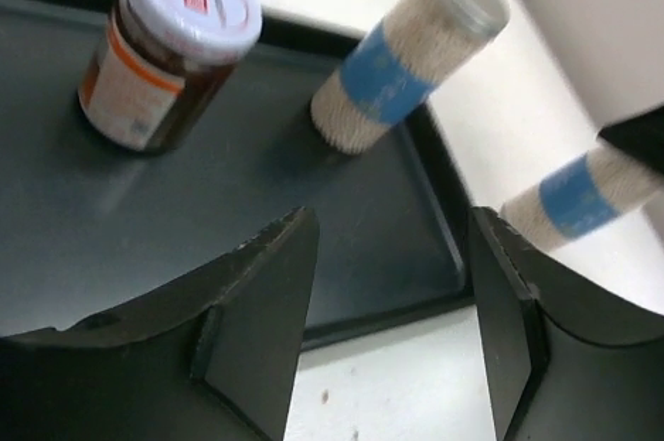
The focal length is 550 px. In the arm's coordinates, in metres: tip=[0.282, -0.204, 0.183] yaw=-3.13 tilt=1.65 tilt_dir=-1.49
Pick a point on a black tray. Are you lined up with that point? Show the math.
Black tray: at (81, 224)
Spot straight below the gripper: (156, 406)
Gap right in the picture: about -0.062 m
Gap up in the picture: about 0.069 m
Picture right, in the arm's axes = (cos(yaw), sin(yaw)) = (cos(-3.13), sin(-3.13)) = (-1.000, -0.012)
Picture up, in the arm's axes = (-sin(yaw), cos(yaw)) = (0.012, -1.000)
Move = gap right * picture right + gap up * picture up = -0.062 * (-1.000, -0.012) + 0.069 * (0.012, -1.000) = (0.063, -0.068) m
New position = tip + move = (0.282, -0.204) + (0.063, -0.068) = (0.345, -0.272) m
Length of the move = sqrt(0.063^2 + (-0.068)^2) = 0.093 m
Lined up (within 0.02 m)? 0.093 >= 0.02, so no
